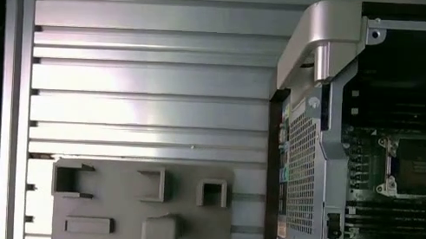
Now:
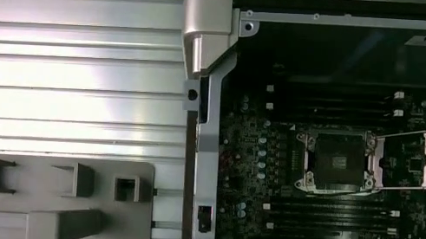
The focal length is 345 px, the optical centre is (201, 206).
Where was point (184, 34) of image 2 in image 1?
[309, 42]
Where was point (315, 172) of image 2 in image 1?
[397, 177]
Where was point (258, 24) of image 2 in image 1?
[385, 32]
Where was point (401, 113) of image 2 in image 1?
out of view
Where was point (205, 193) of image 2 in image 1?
[334, 200]
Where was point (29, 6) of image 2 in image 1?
[106, 11]
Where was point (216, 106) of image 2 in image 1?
[338, 114]
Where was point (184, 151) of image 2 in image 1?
[265, 156]
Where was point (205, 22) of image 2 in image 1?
[333, 30]
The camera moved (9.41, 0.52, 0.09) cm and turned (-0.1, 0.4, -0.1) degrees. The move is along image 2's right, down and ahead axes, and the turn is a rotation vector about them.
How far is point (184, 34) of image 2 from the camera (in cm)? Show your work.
Same point in image 1: (309, 42)
Lens distortion: small
Corrected for the turn = (309, 42) rotated by (0.1, -0.4, 0.1) degrees = (307, 42)
Disparity in x = 307 - 184 = 123 px
Pixels from centre = 307 - 201 = 106 px
Depth = (focal length · move right - pixels from centre · move ahead) / disparity = (345 · 9.41 - 106 · 0.09) / 123 = (3246.45 - 9.54) / 123 = 3236.91 / 123 = 26.3 cm
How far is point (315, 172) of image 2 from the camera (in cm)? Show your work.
Same point in image 1: (397, 177)
Lens distortion: small
Corrected for the turn = (397, 177) rotated by (0.1, -0.4, 0.1) degrees = (394, 177)
Disparity in x = 394 - 315 = 79 px
Pixels from centre = 394 - 201 = 193 px
Depth = (focal length · move right - pixels from centre · move ahead) / disparity = (345 · 9.41 - 193 · 0.09) / 79 = (3246.45 - 17.37) / 79 = 3229.08 / 79 = 40.9 cm
